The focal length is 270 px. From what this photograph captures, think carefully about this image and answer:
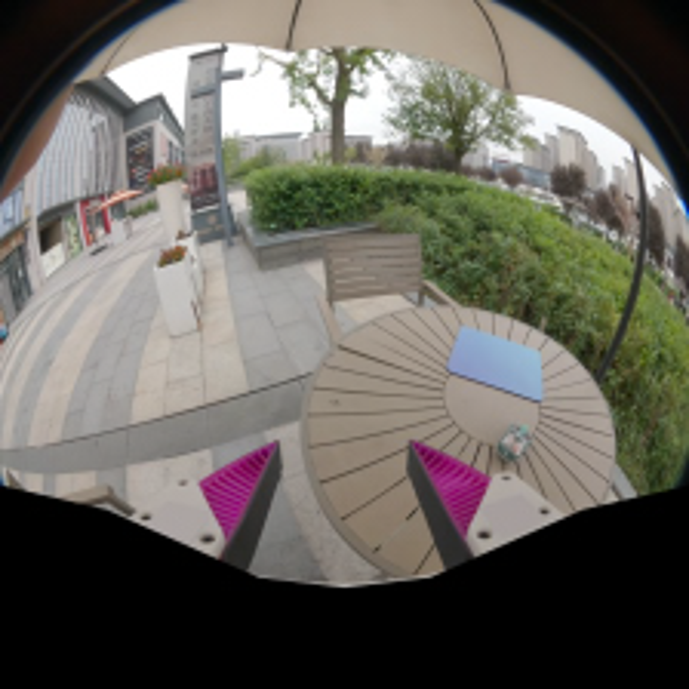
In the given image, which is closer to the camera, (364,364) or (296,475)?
(364,364)

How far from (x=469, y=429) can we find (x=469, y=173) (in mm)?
6608

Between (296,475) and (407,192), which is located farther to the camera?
(407,192)

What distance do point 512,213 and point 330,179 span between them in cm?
228.9

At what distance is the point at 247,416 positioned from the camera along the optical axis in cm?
144.6

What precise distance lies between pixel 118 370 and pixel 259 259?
2.070m

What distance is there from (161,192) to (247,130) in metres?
2.490

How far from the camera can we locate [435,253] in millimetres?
2447

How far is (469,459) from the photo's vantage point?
41.3cm

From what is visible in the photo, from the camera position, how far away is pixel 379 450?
1.443 ft

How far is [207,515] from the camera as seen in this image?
76mm

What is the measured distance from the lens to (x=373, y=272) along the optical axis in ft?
4.023

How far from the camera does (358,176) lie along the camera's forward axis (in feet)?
10.324

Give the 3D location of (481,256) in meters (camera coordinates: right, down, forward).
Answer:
(1.249, -0.794, 2.152)

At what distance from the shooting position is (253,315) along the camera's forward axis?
2.302 m

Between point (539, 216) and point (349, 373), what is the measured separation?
3.111m

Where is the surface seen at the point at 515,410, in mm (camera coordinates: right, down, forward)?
(371, 146, 488)

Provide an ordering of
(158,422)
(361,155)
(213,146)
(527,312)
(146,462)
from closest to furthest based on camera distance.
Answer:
(146,462)
(158,422)
(527,312)
(213,146)
(361,155)

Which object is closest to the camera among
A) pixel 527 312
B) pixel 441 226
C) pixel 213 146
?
pixel 527 312

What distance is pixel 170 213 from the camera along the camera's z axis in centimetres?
369.3

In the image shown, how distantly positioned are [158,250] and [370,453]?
577.3 cm

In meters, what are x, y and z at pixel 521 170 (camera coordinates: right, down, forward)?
(4.148, -4.062, 4.217)

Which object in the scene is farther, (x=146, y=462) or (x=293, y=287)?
(x=293, y=287)
